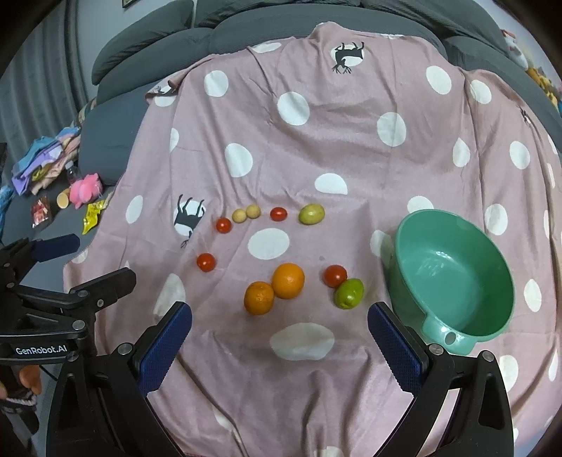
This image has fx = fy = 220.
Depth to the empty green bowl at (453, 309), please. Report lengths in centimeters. 22.9 centimeters
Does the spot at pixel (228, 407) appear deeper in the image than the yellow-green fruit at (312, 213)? No
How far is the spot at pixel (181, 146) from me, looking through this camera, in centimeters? 39.3 centimeters
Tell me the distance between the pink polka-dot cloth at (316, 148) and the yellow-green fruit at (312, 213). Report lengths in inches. 5.7 inches
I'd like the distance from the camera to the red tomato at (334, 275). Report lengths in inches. 10.7 inches
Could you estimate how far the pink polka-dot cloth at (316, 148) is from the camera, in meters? 0.400 meters
